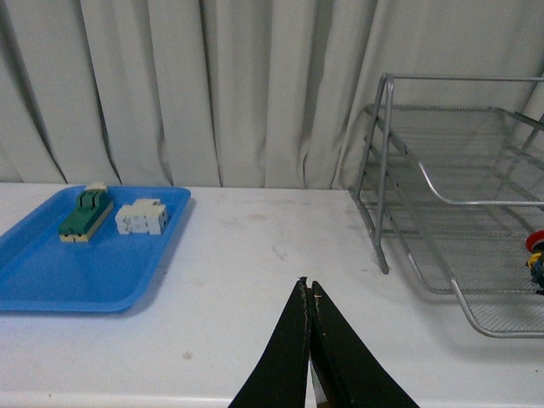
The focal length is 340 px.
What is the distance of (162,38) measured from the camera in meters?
0.567

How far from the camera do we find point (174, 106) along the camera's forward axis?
2.083 ft

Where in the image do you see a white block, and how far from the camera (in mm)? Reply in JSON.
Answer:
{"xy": [141, 218], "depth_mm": 571}

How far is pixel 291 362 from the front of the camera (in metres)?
0.067

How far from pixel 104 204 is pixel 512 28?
2.507ft

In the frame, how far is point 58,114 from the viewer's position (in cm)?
65.0

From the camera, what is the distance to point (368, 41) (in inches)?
22.23

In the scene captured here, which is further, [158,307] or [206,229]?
[206,229]

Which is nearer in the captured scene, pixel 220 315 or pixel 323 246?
pixel 220 315

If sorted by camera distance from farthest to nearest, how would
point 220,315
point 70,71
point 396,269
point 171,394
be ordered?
point 70,71 → point 396,269 → point 220,315 → point 171,394

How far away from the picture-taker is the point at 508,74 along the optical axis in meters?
0.593

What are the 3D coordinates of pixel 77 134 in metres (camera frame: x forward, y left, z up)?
(0.674, 0.388, 0.149)

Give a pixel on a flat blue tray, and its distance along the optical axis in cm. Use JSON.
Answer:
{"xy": [51, 272], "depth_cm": 49.9}

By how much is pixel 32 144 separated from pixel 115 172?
0.164 meters

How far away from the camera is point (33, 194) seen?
0.713 meters

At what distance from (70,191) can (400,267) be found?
2.072 feet

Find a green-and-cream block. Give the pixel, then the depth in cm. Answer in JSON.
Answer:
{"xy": [85, 218], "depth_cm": 57.4}

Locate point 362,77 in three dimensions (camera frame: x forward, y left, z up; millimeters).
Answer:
(599, -161, 233)

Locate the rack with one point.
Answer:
[425,183]

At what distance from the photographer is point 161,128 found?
673 mm

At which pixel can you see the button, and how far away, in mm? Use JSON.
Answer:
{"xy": [536, 241], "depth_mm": 383}

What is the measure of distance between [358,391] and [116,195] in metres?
0.699
